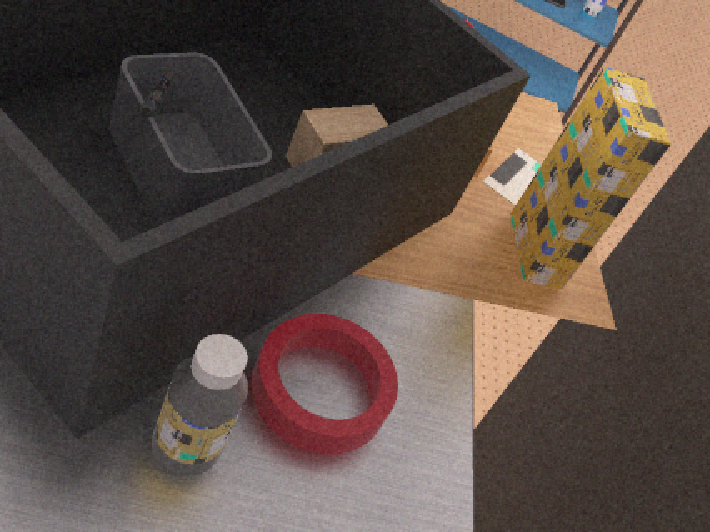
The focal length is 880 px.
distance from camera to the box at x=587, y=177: 71.7 cm.
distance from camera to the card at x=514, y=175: 89.9 cm.
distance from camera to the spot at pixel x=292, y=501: 59.2 cm.
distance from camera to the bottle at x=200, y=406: 52.8 cm.
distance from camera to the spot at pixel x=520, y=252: 81.6 cm.
